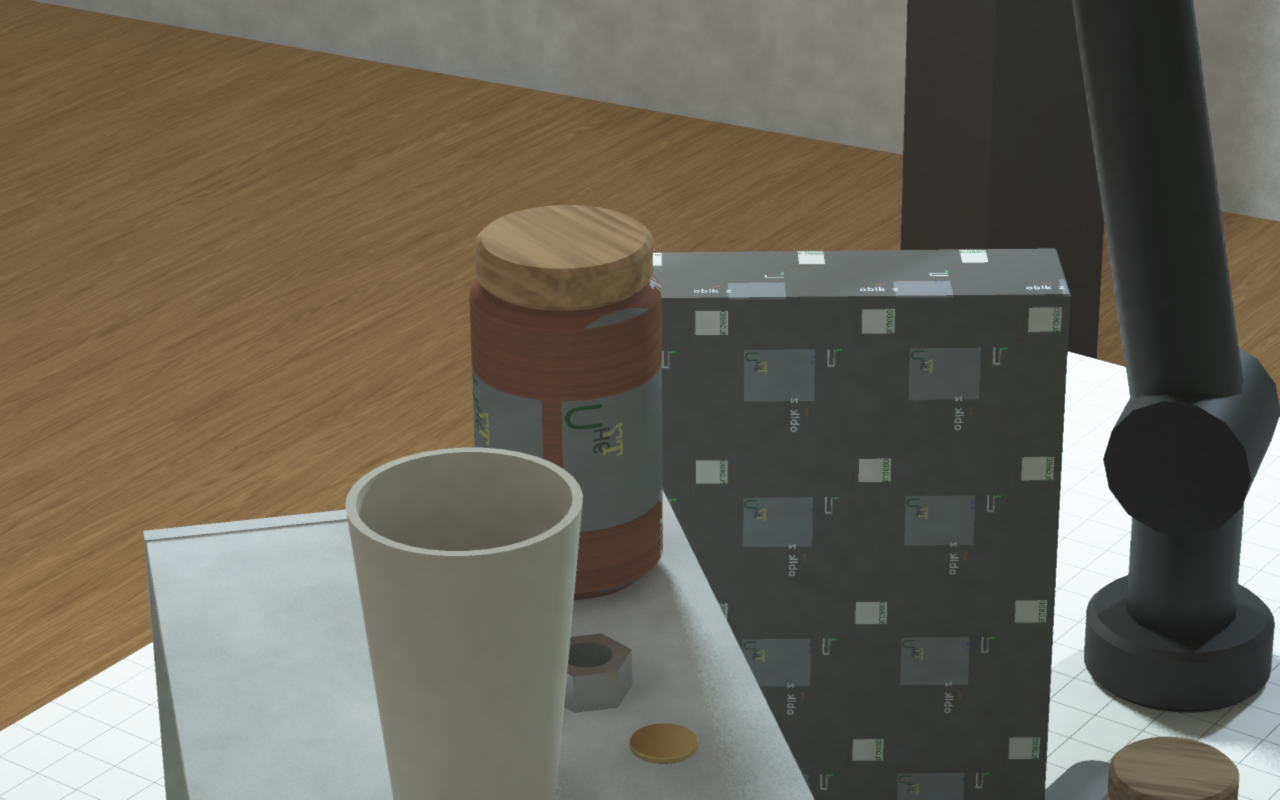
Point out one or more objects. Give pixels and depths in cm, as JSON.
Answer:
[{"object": "jar", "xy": [576, 372], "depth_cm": 108.2}, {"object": "nut", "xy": [597, 673], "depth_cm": 105.3}]

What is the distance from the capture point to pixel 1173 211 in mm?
1567

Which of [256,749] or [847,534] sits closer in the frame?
[256,749]

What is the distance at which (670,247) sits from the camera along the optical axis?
4.374 meters

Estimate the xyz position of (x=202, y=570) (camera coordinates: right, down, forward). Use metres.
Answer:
(-0.154, 0.060, 1.147)

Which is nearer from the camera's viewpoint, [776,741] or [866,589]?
[776,741]

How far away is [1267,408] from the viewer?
5.368 ft

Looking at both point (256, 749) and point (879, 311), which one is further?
point (879, 311)

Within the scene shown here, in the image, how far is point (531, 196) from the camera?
4.544 m

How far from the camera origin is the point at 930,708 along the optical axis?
1.496 m

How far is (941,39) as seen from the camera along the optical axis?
352.8cm

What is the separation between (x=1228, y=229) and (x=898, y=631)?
9.943 feet

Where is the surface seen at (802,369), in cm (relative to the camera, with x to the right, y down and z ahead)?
(7.1, -1.3, 142.2)

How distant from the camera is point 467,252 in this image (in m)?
4.365

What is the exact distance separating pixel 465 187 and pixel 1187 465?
3036mm

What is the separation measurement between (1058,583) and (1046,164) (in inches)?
75.85

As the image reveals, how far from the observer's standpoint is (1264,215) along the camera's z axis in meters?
4.444

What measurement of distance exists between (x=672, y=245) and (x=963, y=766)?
9.507 ft
